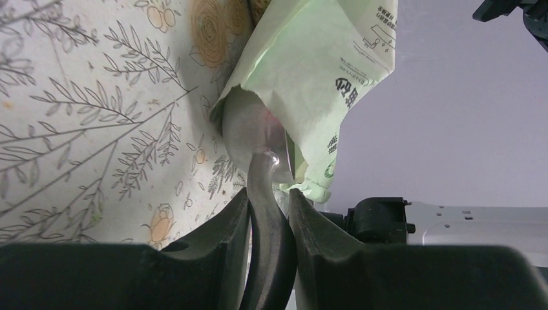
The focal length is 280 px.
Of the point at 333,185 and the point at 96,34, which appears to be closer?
the point at 96,34

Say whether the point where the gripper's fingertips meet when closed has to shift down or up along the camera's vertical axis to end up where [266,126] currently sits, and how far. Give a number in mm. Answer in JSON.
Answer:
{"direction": "up", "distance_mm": 37}

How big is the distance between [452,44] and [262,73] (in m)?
0.502

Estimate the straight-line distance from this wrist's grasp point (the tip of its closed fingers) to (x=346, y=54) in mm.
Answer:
94

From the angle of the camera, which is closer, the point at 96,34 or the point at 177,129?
the point at 96,34

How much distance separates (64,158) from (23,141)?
0.50 inches

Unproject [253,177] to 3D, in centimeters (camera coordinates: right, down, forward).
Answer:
(-1.1, 1.0, 13.7)

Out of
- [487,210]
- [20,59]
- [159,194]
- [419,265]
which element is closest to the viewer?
[419,265]

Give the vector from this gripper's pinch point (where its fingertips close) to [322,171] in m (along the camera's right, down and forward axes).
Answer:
(0.034, -0.010, 0.042)

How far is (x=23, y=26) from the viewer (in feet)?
0.258

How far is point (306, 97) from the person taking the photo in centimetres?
15.7

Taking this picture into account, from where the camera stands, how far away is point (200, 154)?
0.553ft

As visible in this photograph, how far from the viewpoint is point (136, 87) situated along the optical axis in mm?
118

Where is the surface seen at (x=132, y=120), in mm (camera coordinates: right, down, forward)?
(-61, -16, 117)

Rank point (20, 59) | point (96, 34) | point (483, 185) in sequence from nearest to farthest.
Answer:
point (20, 59), point (96, 34), point (483, 185)

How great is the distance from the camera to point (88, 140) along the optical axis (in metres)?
0.099

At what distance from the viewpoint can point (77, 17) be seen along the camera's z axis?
9.2cm

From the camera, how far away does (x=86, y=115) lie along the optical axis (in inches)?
3.85

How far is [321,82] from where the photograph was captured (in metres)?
0.161

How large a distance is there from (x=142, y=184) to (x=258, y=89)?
0.073 meters

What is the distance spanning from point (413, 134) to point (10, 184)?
63.4 centimetres

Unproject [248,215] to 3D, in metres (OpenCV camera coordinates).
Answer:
(-0.012, 0.026, 0.125)

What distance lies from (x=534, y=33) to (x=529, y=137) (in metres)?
0.409

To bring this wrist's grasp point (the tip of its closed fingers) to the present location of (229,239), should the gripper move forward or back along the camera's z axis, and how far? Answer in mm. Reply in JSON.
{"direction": "back", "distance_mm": 70}

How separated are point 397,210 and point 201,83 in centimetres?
29.6

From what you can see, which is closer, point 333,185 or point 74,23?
point 74,23

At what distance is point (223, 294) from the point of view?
0.068 meters
